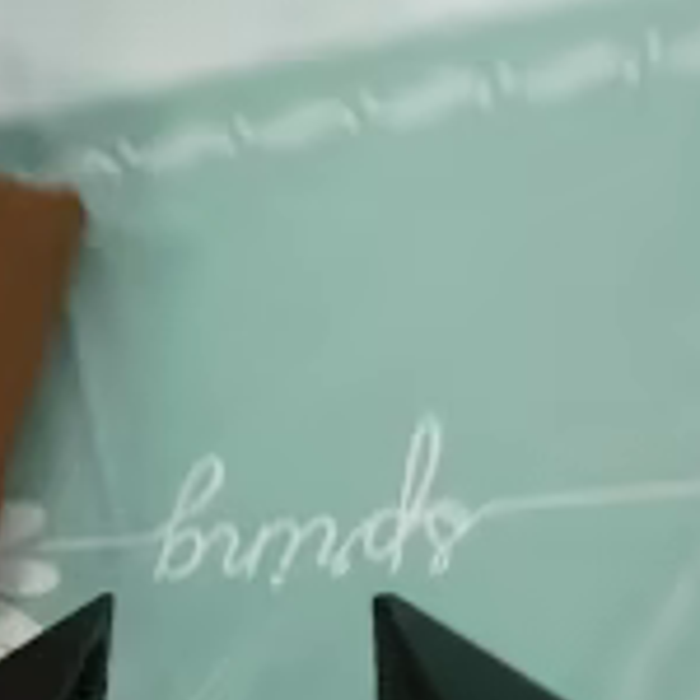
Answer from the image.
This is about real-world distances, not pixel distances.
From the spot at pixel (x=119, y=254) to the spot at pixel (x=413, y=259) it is 92 mm.
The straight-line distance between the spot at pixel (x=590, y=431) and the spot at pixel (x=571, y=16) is 111 mm.
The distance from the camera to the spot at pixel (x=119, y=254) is 331 mm.
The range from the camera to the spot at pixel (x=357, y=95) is 312 mm.
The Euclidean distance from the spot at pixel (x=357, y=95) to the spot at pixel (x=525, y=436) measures 108 mm.
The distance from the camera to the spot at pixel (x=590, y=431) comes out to 303 mm.
